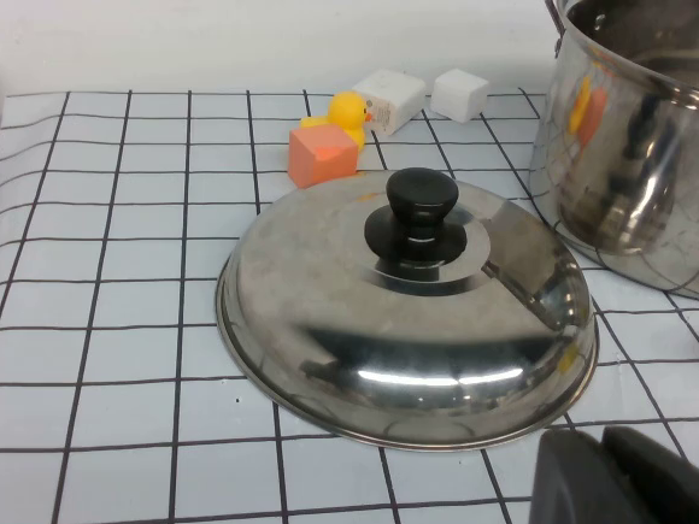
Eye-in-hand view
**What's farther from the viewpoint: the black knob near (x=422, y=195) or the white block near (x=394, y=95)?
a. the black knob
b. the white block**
b

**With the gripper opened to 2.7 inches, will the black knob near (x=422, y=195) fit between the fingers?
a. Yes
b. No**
a

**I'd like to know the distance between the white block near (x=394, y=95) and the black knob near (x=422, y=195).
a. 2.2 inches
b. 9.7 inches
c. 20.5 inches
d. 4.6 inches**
b

